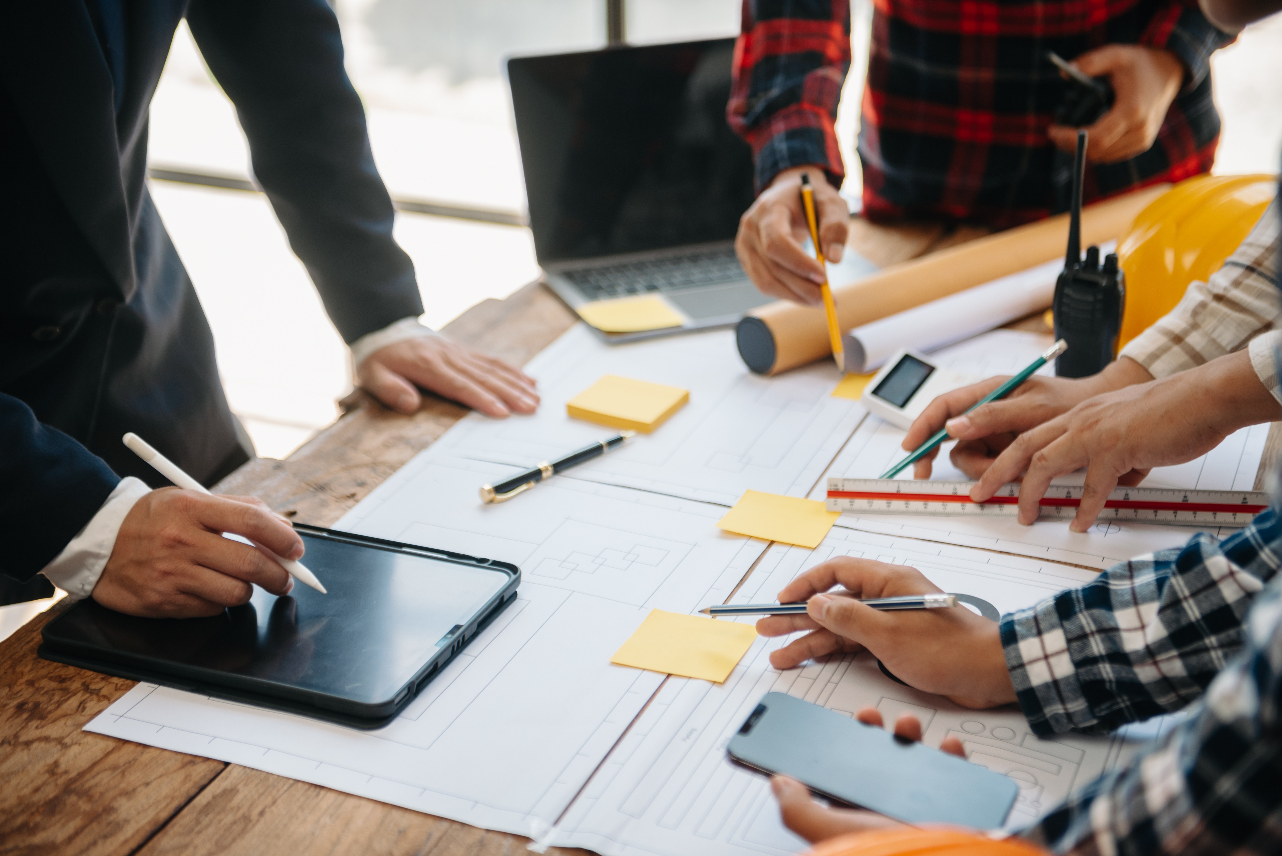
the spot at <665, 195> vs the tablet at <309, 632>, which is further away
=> spot at <665, 195>
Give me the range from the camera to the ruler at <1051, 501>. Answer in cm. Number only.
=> 84.2
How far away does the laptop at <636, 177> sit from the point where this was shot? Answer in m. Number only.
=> 1.263
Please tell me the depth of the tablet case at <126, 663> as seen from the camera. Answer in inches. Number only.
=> 29.0
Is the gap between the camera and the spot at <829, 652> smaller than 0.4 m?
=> no
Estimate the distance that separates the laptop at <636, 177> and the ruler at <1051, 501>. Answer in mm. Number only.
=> 568
